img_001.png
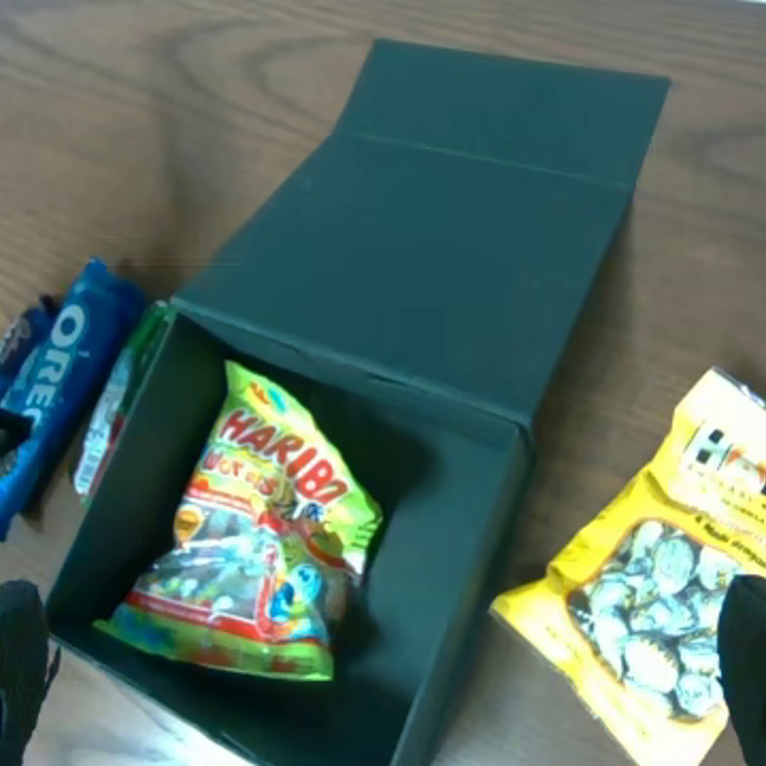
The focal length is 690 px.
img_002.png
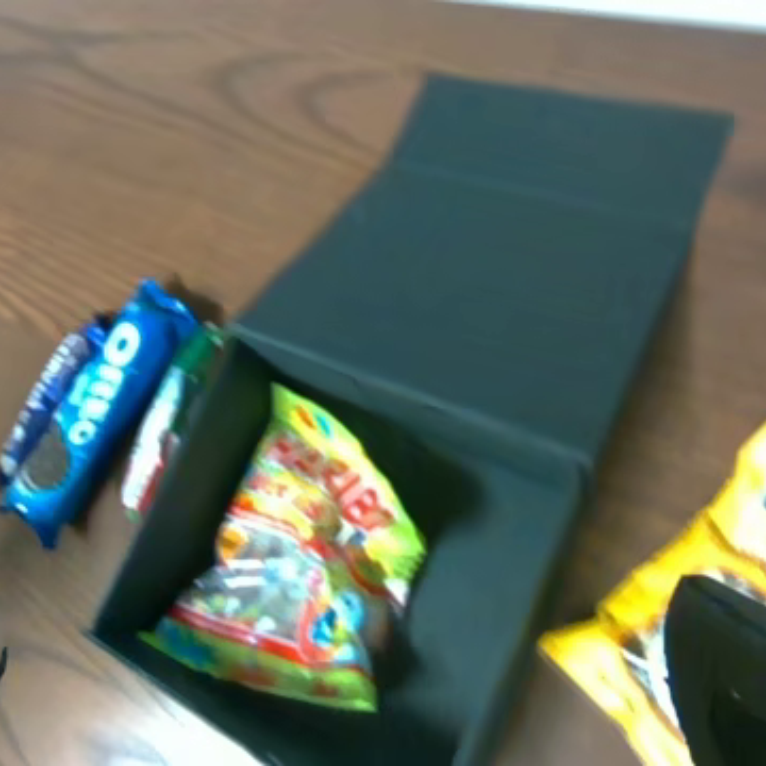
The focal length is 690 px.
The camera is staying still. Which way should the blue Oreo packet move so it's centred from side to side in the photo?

Right

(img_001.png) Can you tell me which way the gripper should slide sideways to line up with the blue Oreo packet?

Left

